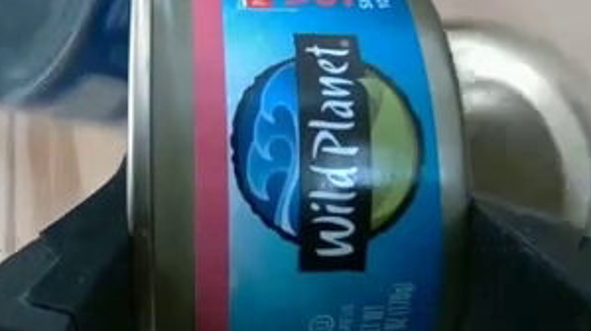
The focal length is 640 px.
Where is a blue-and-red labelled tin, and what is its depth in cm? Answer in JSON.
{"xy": [298, 182], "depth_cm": 8.0}
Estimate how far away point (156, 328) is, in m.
0.080
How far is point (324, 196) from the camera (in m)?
0.080
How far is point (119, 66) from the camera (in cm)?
18.4
